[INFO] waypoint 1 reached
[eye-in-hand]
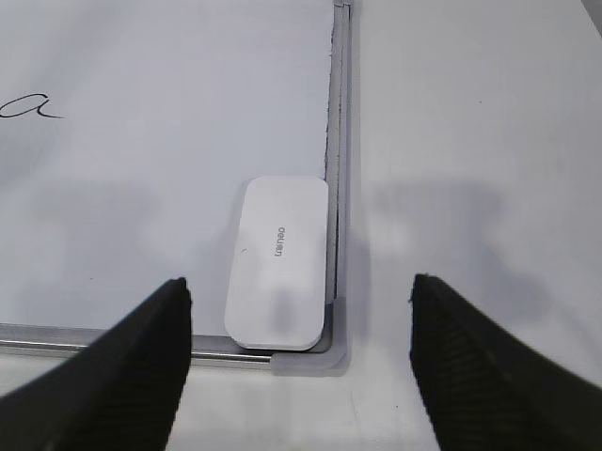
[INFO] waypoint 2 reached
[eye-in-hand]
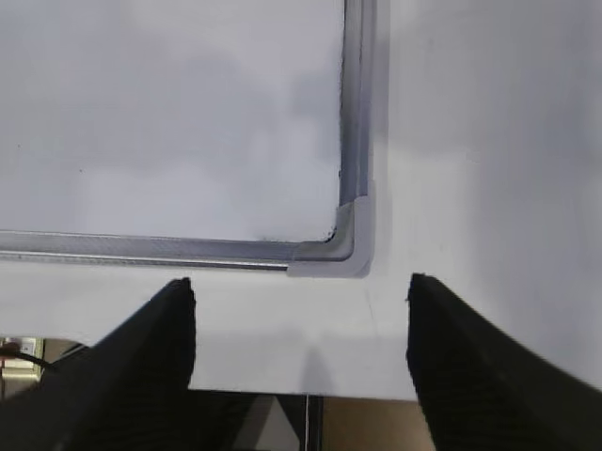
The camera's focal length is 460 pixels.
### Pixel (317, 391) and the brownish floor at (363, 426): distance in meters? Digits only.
0.033

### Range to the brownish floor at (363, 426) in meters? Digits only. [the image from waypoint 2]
0.270

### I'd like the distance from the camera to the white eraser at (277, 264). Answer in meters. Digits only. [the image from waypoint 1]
0.326

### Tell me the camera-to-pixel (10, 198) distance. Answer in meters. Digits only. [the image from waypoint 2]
0.298

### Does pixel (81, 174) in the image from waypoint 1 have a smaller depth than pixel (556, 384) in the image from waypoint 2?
No.

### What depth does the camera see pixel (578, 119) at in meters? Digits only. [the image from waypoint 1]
0.414

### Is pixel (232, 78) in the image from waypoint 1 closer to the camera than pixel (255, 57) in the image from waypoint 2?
No.

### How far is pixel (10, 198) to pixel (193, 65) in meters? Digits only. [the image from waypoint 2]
0.145

